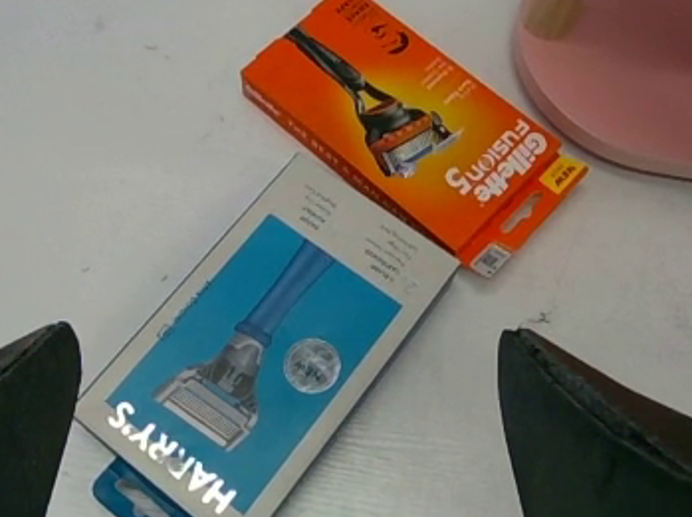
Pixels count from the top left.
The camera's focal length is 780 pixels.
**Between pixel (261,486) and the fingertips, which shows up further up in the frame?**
In the frame, the fingertips appear further up.

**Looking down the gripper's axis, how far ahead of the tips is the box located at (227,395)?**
10.9 centimetres more.

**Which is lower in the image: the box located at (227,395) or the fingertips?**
The box located at (227,395) is lower in the image.

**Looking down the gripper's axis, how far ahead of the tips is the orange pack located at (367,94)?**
29.1 centimetres more.

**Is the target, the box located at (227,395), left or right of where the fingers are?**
Pretty sure it's left.

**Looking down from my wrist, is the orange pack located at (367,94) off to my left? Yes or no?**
no

